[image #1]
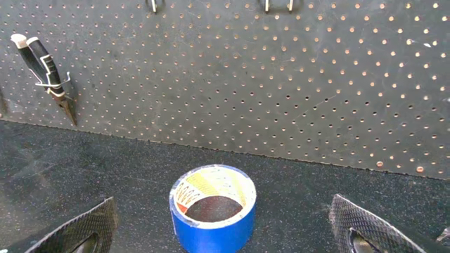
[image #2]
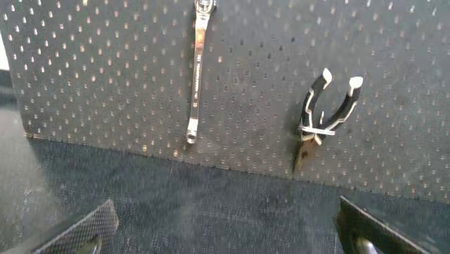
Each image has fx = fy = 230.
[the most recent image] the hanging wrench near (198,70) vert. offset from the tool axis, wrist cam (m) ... 0.006 up
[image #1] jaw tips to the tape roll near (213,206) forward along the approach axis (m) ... 0.135
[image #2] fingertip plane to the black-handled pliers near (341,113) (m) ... 0.199
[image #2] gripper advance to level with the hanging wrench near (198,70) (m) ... 0.232
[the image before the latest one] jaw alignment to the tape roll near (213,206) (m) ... 0.016 to the left, then 0.150 down
